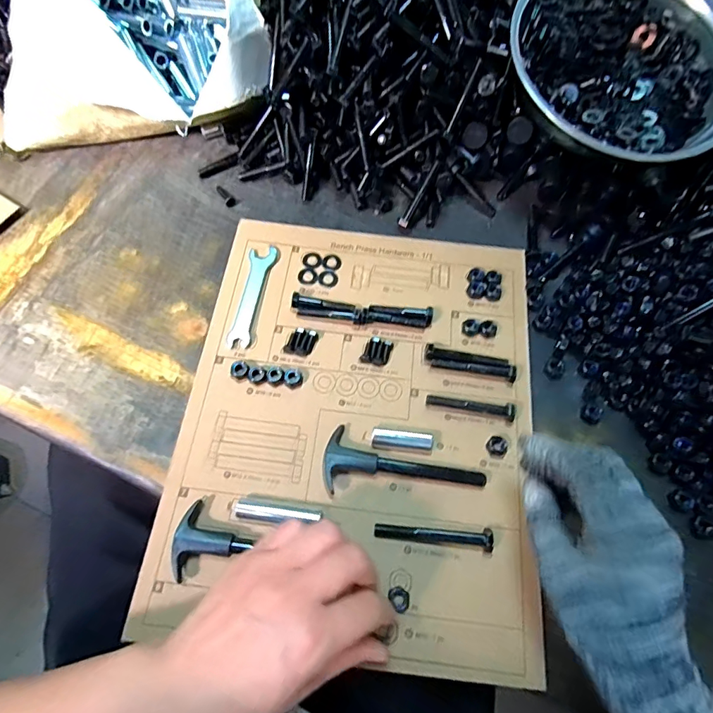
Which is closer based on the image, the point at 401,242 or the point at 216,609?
the point at 216,609

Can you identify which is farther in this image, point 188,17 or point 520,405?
point 188,17

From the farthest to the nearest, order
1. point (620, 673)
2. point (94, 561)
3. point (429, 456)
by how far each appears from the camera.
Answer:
point (94, 561) > point (429, 456) > point (620, 673)

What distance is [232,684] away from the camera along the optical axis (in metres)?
0.232

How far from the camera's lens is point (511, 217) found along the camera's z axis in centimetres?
49.4

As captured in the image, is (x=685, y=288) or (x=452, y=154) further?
(x=452, y=154)

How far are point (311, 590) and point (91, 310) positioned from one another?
1.122 feet

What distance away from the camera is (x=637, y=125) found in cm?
42.1

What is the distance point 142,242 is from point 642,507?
1.597ft

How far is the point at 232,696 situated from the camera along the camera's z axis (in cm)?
23.0

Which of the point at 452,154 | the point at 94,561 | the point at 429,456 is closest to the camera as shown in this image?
the point at 429,456

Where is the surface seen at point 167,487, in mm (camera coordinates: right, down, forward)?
(-153, 106, 359)

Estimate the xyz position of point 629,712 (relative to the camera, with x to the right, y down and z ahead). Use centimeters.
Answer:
(14.2, 18.5, 23.2)

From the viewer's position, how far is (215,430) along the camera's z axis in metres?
0.381

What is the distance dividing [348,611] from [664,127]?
19.79 inches

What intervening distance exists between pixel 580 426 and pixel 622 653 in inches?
7.68

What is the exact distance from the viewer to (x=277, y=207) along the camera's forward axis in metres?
0.486

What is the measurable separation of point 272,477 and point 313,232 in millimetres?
253

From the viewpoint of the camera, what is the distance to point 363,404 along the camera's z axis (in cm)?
39.6

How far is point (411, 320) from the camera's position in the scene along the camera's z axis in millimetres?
419

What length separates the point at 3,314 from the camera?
0.428 metres

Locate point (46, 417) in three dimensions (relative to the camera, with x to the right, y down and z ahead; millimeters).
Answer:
(-270, 53, 388)

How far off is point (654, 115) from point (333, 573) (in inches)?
19.65
